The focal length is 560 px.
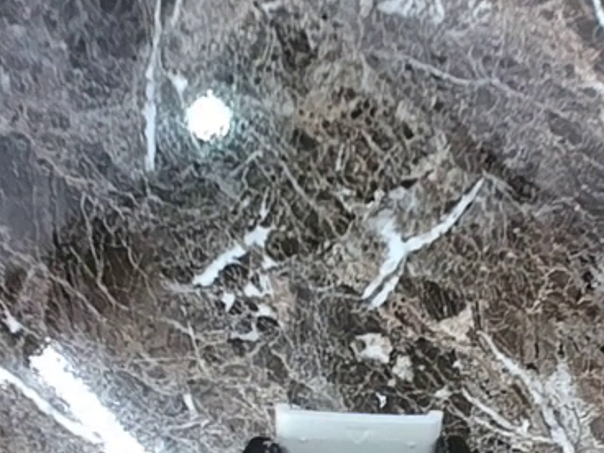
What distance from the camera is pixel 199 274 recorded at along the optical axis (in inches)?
9.36

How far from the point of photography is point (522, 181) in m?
0.227

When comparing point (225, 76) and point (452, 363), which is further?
point (225, 76)

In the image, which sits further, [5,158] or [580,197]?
[5,158]

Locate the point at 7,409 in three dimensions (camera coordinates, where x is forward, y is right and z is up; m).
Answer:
(0.241, -0.144, -0.091)

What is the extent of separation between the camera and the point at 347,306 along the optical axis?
23.0 cm

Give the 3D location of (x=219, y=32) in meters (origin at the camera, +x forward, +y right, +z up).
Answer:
(0.247, -0.039, 0.089)

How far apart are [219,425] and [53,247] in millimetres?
110

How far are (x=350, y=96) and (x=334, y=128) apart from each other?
1.6 centimetres

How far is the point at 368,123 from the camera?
0.236m

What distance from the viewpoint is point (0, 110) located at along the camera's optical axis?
256 mm

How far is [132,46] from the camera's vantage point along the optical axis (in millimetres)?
251

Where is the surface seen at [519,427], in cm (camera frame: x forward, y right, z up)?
(21.8, 9.1, -8.8)

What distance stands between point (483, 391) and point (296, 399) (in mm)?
78

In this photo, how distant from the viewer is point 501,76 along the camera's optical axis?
0.232 metres

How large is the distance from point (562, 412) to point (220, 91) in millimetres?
207

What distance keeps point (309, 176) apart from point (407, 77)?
2.41 inches

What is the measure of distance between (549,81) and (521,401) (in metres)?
0.142

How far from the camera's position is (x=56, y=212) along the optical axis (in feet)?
0.811

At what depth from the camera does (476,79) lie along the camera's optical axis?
9.19 inches
